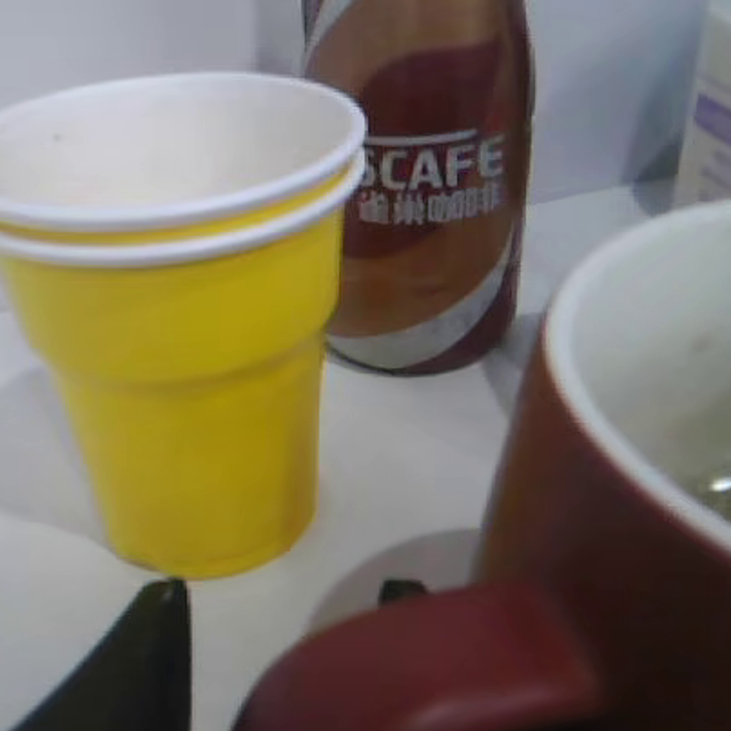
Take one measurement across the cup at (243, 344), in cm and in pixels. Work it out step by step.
Actual size ≈ 9.4 cm
Edge pixels: (125, 82), (315, 504)
Size in pixels = √((315 - 125)² + (504 - 82)²) = 463 px
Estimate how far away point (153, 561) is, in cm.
17.8
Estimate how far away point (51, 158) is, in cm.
17.5
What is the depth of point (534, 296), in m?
0.265
